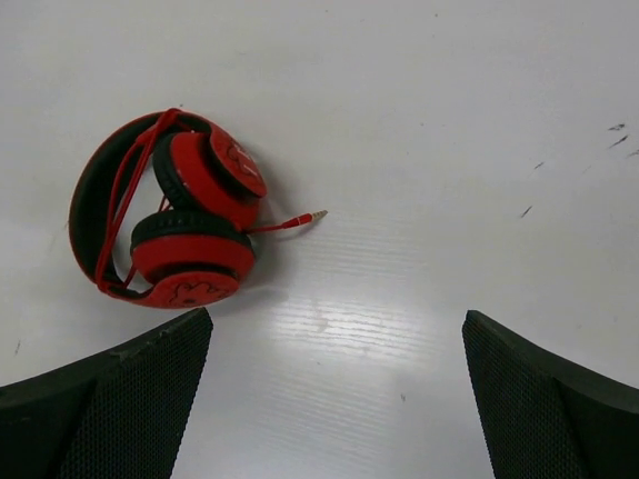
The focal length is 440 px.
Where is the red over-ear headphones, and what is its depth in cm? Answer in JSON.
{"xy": [190, 249], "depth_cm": 28.8}
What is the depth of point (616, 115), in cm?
31.2
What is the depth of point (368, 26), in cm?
38.9
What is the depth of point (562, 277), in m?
0.297
